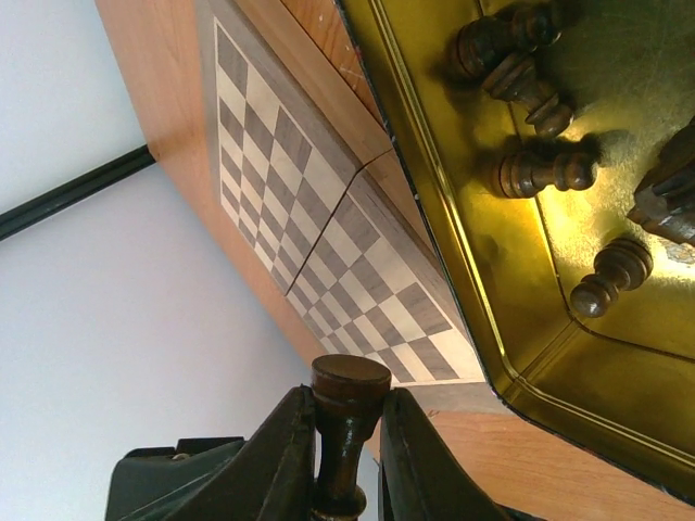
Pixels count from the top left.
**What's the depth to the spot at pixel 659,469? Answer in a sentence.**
Along the camera's viewing axis, the spot at pixel 659,469 is 11.6 cm out.

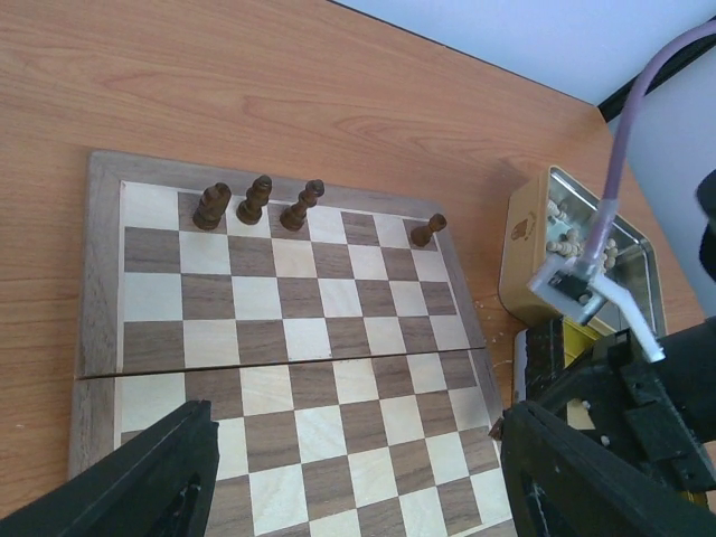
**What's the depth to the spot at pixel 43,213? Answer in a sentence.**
Along the camera's viewing axis, the spot at pixel 43,213 is 26.3 cm out.

